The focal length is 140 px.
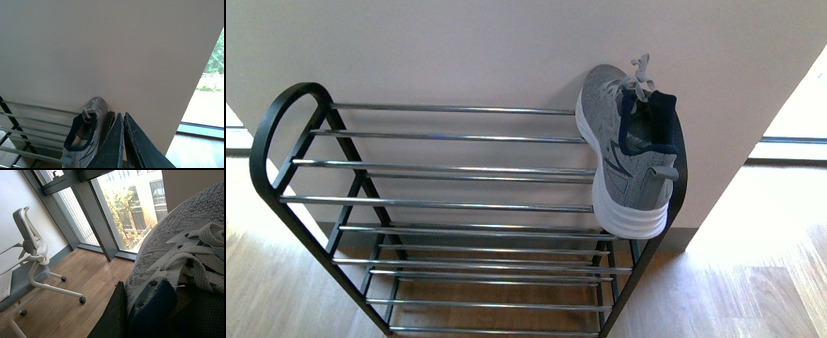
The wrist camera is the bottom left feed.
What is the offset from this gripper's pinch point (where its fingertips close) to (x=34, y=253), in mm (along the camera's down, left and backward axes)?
(-39, 501, -783)

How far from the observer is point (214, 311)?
7.8cm

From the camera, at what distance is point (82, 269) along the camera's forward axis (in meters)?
1.54

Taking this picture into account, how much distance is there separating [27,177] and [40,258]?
3.532ft

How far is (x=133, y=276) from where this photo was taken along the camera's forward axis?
0.10m

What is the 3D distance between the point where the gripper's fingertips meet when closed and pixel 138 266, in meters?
0.02

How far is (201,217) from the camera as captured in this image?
0.11m

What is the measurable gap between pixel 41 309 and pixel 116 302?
4.612 feet

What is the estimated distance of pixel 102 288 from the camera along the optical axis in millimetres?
1180

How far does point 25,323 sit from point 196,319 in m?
1.44

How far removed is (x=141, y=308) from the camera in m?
0.06

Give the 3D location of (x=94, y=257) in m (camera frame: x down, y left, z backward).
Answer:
(0.021, 0.204, -1.644)

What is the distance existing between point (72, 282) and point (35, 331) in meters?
0.49

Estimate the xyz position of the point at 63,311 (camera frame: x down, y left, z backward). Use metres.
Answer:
(0.452, 0.389, -1.121)

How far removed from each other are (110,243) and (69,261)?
66.1cm

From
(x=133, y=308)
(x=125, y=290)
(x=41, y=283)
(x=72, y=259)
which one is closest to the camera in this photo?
(x=133, y=308)

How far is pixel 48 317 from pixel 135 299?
127.6 centimetres

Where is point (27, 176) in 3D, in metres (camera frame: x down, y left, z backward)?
(-0.811, 0.867, -1.418)

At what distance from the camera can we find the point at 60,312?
1125 millimetres

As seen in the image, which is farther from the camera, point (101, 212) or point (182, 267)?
point (101, 212)

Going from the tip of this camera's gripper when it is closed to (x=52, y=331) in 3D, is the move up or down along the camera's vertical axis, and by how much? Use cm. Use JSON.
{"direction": "down", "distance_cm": 53.0}

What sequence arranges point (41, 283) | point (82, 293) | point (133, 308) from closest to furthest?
point (133, 308)
point (41, 283)
point (82, 293)

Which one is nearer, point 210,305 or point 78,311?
point 210,305

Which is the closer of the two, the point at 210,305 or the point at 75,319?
the point at 210,305

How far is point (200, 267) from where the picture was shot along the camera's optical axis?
0.252 ft

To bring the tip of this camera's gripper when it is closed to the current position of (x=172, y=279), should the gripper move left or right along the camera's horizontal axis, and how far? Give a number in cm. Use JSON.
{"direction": "right", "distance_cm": 2.2}

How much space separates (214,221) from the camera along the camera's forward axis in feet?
0.32
